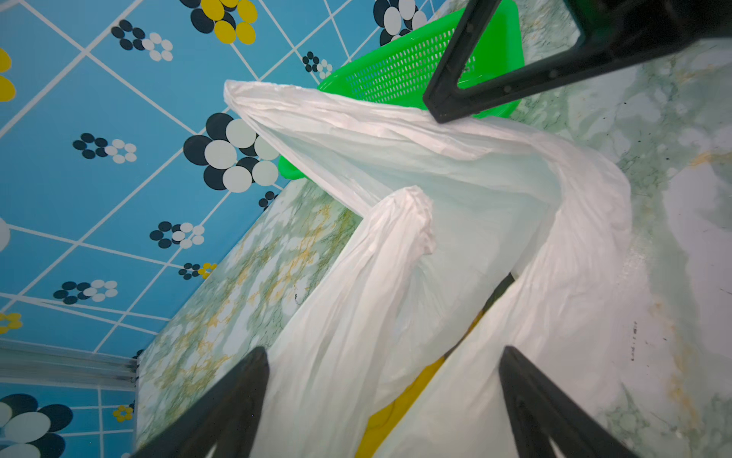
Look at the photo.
**the spot at 214,220 or the spot at 643,412 nearer to camera
A. the spot at 643,412
B. the spot at 214,220**
A. the spot at 643,412

**Between the spot at 155,440 and the spot at 366,148, which is nearer the lens?
A. the spot at 155,440
B. the spot at 366,148**
A. the spot at 155,440

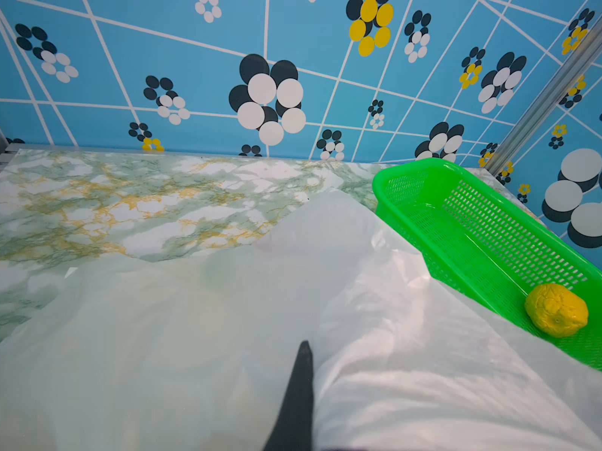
**the spot at 49,248 or the spot at 38,167 nearer to camera
A. the spot at 49,248
B. the spot at 38,167**
A. the spot at 49,248

**Between the spot at 479,176 and the spot at 576,264, which is nearer the lens?
A. the spot at 479,176
B. the spot at 576,264**
B. the spot at 576,264

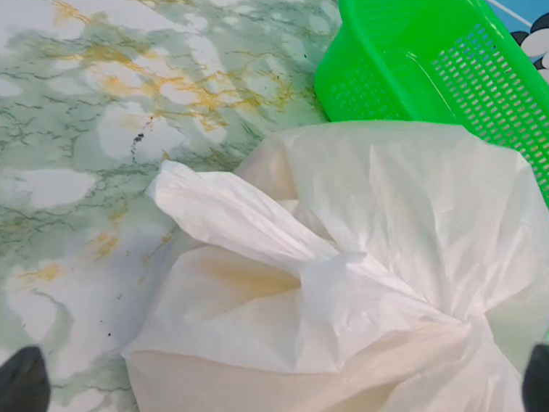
**the spot at 90,302 or the spot at 230,386 nearer to camera
A. the spot at 90,302
B. the spot at 230,386**
B. the spot at 230,386

**Between the spot at 209,285 and the spot at 311,64, which is nearer the lens?
A. the spot at 311,64
B. the spot at 209,285**
B. the spot at 209,285

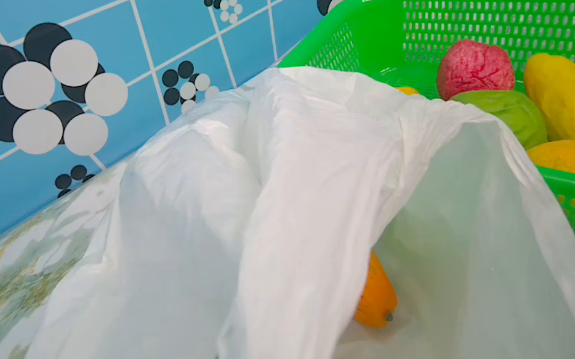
**the spot at 398,23 or the spot at 29,319 nearer to camera
A. the spot at 29,319
B. the spot at 398,23**
A. the spot at 29,319

**Between the spot at 38,53 and the spot at 545,263, which is nearer the lens?
A. the spot at 38,53
B. the spot at 545,263**
B. the spot at 545,263

